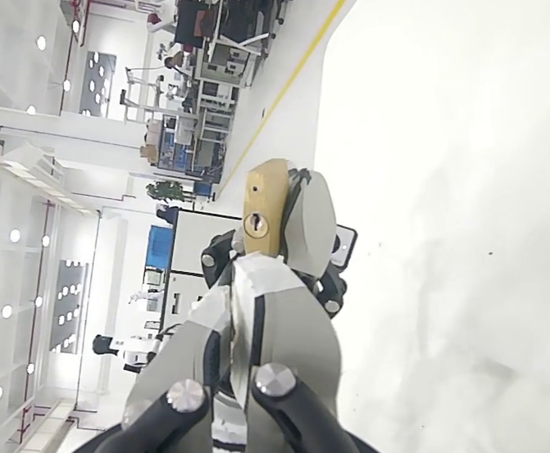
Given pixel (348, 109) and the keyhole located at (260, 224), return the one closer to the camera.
The keyhole located at (260, 224).
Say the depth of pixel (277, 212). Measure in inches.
Approx. 7.0 inches.
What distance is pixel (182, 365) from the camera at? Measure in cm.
Approx. 9.1 centimeters.
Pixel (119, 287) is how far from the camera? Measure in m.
Approx. 5.572 meters.
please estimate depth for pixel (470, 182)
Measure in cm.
Approx. 30.4 centimeters.
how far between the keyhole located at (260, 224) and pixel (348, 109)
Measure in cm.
Approx. 41.2 centimeters.
